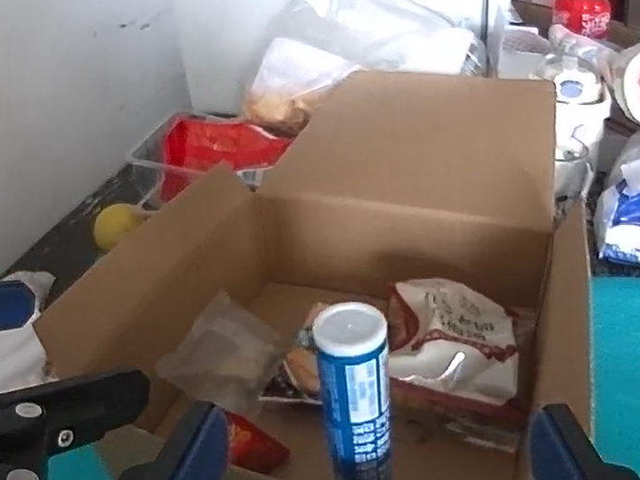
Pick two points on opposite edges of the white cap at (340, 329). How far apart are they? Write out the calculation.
Real size: about 2.8 cm
Endpoints: (312, 329), (387, 329)
Size in the image = 387 - 312 = 75 px
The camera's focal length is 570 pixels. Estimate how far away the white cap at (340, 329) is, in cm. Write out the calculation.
Distance = focal length * real size / size in the image = 570 * 2.8 / 75 = 21.3 cm
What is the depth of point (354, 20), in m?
0.54
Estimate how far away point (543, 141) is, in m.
0.47
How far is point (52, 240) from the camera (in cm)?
58.7
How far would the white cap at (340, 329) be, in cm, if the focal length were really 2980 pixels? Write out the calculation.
Distance = focal length * real size / size in the image = 2980 * 2.8 / 75 = 111.3 cm
